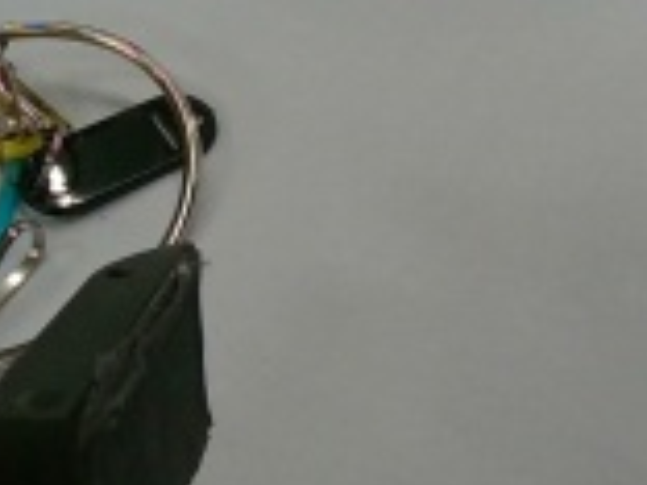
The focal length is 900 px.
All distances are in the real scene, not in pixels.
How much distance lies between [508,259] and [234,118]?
0.08 metres

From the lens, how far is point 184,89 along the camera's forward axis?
233 millimetres

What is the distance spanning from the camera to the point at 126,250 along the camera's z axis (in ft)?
0.66

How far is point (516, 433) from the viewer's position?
6.42 inches

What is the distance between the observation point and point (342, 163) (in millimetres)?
210

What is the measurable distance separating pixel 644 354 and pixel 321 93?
0.10m

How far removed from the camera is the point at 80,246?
0.670 feet

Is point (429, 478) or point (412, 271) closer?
point (429, 478)

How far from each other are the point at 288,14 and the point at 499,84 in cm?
6.4

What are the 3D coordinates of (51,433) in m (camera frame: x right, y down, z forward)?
(-0.019, 0.014, 0.067)

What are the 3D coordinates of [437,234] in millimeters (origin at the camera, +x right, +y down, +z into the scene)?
(25, -2, 193)

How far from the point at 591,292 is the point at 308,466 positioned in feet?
0.22

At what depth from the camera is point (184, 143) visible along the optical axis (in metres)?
0.21

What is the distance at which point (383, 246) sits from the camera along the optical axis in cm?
19.3

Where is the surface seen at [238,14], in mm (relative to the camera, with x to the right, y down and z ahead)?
(-23, -62, 249)

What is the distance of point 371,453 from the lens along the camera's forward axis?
6.49 inches

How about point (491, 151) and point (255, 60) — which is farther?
point (255, 60)

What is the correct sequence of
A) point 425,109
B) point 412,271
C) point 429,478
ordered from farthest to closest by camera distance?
point 425,109 → point 412,271 → point 429,478

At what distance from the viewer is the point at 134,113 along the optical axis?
8.70 inches

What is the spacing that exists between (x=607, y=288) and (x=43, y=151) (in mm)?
131

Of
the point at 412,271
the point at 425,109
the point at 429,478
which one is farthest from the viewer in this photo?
the point at 425,109

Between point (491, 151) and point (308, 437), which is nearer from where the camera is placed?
point (308, 437)
